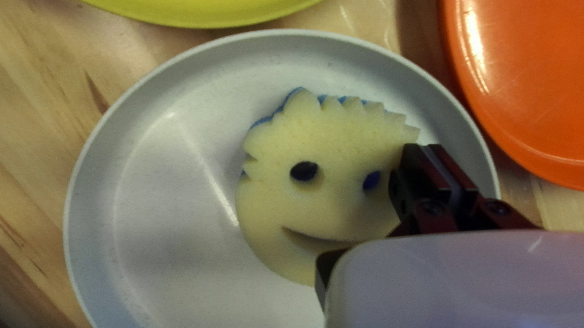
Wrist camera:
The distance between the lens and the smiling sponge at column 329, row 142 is 152 mm.
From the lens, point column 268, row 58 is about 171 mm away.
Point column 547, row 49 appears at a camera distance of 190 mm.
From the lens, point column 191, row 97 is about 177 mm away.
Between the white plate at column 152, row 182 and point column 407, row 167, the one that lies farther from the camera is the white plate at column 152, row 182.
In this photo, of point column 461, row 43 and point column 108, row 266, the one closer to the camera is point column 461, row 43.
